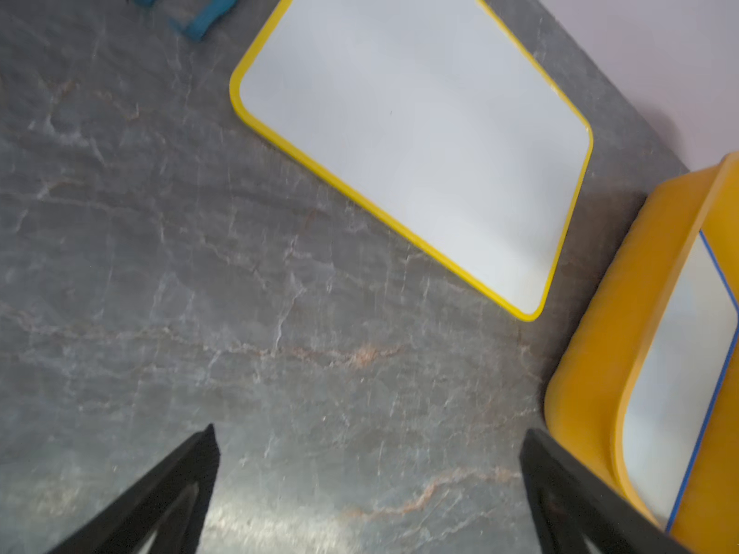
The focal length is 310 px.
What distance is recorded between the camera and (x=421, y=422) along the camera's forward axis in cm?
23.9

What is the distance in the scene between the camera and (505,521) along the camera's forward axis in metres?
0.270

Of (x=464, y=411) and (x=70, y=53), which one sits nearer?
(x=70, y=53)

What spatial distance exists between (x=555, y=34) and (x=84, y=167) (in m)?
0.413

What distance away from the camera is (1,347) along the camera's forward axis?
143 mm

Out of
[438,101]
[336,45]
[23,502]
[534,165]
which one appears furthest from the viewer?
[534,165]

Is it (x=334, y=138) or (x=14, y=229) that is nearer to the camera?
(x=14, y=229)

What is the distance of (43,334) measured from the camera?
14.9cm

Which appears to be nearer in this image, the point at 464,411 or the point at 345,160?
the point at 345,160

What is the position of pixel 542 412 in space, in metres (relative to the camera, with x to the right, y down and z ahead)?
(0.159, 0.116, 0.292)

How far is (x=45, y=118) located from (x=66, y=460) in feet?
0.531

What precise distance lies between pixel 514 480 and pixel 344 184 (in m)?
0.273

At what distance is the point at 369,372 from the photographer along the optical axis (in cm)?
22.2

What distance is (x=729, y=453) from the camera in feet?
1.107

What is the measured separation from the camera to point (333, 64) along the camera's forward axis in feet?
0.704

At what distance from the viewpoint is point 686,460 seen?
35.8cm

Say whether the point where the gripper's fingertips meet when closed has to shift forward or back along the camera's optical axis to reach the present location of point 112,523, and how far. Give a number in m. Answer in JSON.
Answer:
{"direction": "back", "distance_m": 0.037}

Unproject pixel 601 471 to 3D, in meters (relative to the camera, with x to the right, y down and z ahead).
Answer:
(0.171, 0.134, 0.237)

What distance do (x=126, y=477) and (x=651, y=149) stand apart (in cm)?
57.5

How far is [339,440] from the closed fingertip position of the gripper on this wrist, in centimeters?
12.9

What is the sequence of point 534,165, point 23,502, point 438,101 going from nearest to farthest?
1. point 23,502
2. point 438,101
3. point 534,165

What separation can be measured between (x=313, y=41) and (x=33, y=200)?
18.2 centimetres

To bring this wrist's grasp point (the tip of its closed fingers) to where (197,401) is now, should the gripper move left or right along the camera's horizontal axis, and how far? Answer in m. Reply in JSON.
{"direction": "left", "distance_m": 0.096}

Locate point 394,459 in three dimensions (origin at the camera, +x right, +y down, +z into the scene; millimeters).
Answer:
(18, 124, 228)

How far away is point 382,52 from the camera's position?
0.231 meters

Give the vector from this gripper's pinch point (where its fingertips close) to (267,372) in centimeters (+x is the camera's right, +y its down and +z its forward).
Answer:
(-6.1, 0.7, 9.7)

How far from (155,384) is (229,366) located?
38mm
